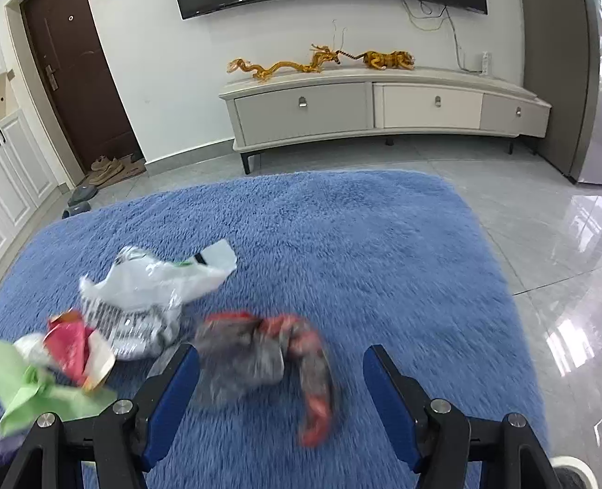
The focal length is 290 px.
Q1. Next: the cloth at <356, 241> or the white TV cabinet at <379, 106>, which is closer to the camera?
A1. the cloth

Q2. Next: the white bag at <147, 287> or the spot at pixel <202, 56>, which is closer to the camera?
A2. the white bag at <147, 287>

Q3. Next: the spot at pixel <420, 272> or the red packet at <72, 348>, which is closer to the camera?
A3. the red packet at <72, 348>

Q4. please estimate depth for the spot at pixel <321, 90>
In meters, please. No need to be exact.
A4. around 1.07m

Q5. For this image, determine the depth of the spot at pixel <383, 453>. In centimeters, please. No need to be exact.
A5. around 10cm

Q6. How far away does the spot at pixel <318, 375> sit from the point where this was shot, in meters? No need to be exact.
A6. around 0.11m

